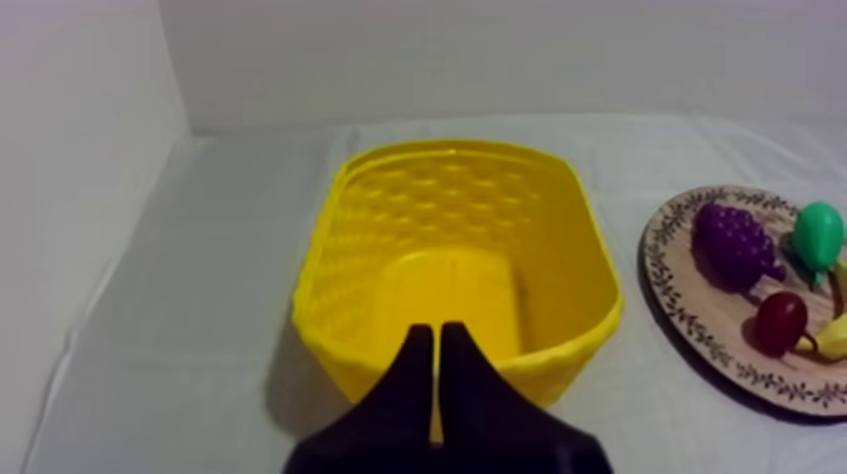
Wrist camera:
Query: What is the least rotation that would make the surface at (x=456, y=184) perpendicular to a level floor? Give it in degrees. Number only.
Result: 6
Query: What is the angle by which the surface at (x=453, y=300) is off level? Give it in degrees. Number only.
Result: 2
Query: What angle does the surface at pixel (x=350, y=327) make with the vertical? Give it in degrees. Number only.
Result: 15
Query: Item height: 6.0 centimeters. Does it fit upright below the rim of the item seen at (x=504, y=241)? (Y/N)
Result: Y.
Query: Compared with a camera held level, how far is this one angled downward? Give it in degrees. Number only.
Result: 41
